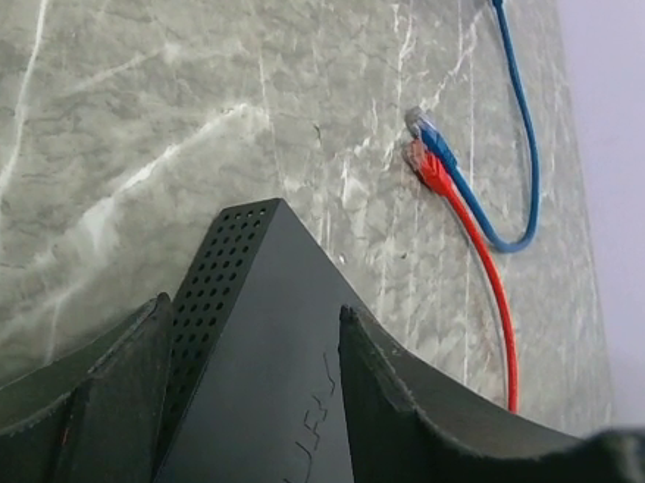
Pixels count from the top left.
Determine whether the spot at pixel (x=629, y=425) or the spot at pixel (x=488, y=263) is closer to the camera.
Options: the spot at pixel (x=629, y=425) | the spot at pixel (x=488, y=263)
the spot at pixel (x=488, y=263)

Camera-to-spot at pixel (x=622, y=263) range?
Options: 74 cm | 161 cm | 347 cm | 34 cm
74 cm

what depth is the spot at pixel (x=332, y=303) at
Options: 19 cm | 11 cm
19 cm

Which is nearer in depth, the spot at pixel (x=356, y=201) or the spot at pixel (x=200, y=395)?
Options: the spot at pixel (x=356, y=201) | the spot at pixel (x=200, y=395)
the spot at pixel (x=200, y=395)

